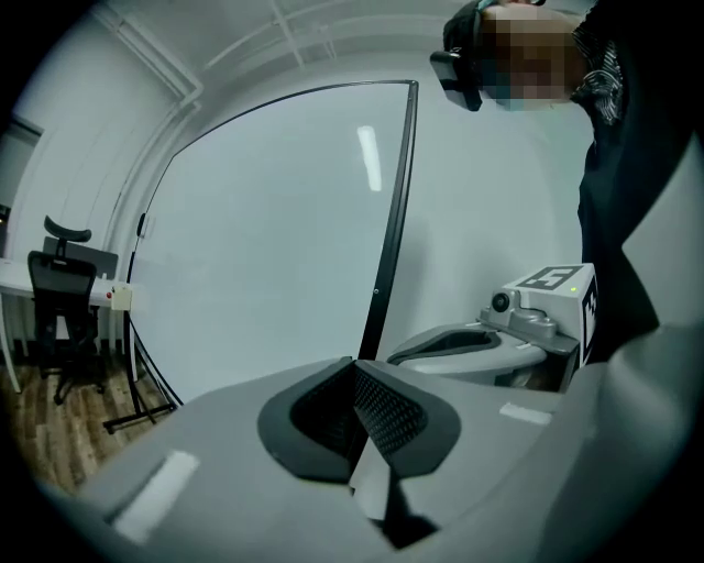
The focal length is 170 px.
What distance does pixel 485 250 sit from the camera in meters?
0.462

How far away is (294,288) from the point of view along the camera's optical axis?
573 millimetres

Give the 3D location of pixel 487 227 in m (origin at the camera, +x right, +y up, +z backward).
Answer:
(0.471, 0.187, -0.468)

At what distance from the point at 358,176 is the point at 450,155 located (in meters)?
0.397

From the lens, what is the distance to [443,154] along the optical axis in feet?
1.742

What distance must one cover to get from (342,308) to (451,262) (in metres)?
0.380

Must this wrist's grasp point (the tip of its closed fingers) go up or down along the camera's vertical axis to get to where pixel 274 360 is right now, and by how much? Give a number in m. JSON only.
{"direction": "down", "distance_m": 0.244}

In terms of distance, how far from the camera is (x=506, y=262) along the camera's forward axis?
44.2 centimetres

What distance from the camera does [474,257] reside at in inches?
18.40

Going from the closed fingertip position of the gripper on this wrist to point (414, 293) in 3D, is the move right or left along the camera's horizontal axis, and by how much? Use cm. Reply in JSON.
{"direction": "right", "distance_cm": 18.3}

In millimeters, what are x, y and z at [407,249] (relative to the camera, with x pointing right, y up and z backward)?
(178, 102, -514)

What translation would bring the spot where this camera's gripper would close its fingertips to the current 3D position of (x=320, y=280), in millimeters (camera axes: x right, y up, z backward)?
(-114, 53, -446)

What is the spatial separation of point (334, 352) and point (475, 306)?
0.475 m

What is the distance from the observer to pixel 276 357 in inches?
21.79

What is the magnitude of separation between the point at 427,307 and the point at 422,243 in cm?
20.4

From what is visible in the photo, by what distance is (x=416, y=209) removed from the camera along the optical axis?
52.5 cm

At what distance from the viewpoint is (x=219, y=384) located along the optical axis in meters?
0.611

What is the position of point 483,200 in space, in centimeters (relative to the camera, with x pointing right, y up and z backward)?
(48.1, 29.4, -48.1)

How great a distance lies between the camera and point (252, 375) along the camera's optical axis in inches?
22.58

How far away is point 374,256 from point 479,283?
0.351 m

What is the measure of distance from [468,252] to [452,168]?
34.7 centimetres

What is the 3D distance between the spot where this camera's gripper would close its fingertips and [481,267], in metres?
0.547
